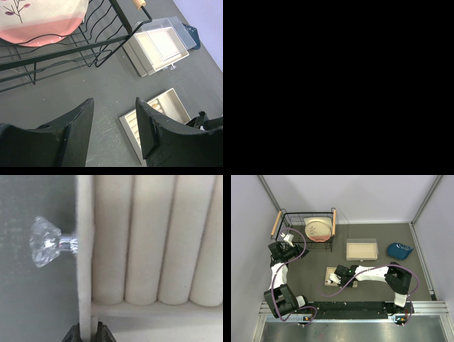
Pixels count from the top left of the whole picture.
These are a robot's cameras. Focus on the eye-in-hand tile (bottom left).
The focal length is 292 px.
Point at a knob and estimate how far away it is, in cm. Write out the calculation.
Position in the image: (45, 245)
Edge pixels: (43, 217), (57, 256)
Size in pixels = sqrt((57 - 43)^2 + (256 - 217)^2) = 41 px
Physical size: about 1.8 cm
Distance = focal length * physical size / size in pixels = 292 * 1.8 / 41 = 12.8 cm
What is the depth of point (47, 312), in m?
0.150
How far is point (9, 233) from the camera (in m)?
0.126
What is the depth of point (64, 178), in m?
0.115
